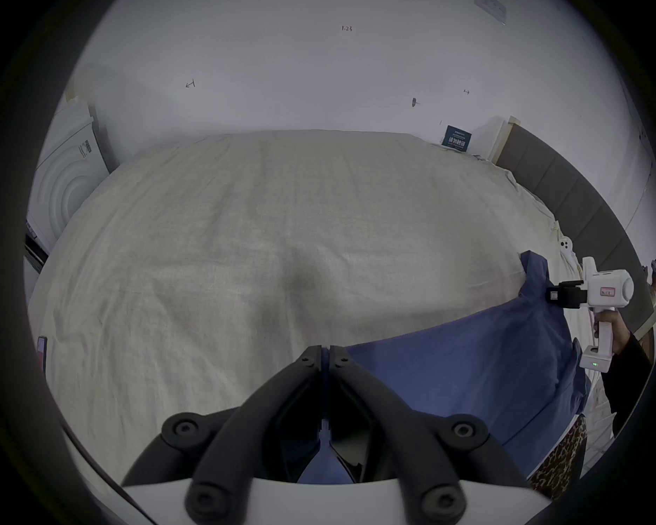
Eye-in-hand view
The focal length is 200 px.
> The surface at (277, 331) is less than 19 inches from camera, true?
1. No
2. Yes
2. Yes
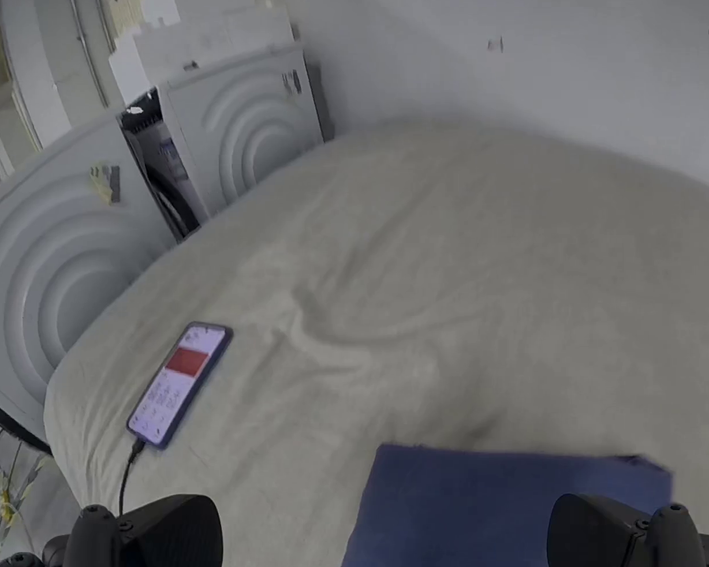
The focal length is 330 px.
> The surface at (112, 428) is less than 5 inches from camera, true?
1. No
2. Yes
1. No
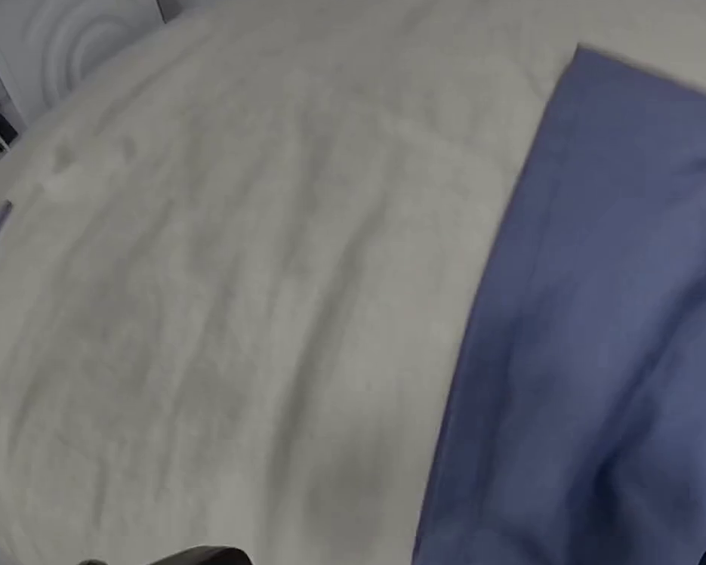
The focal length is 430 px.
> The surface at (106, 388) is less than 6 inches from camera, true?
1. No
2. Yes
1. No
